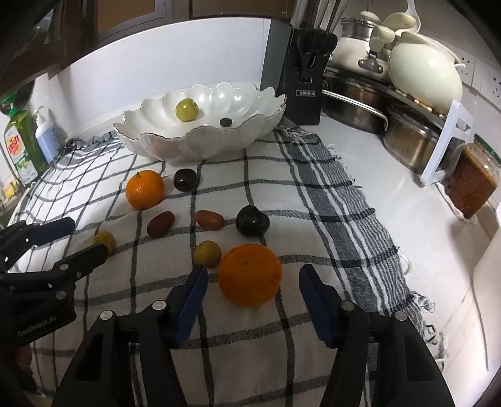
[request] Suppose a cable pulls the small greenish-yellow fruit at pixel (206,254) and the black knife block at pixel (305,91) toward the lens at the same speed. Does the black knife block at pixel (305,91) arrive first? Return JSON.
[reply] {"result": "no"}
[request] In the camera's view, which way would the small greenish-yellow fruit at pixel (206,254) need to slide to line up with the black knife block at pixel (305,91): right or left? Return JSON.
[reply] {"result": "right"}
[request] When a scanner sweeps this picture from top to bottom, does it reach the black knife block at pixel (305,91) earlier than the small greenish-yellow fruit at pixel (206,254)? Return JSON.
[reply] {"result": "yes"}
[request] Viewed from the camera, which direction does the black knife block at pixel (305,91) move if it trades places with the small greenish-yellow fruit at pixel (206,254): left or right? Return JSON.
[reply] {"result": "left"}
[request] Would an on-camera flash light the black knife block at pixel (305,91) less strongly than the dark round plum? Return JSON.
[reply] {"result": "yes"}
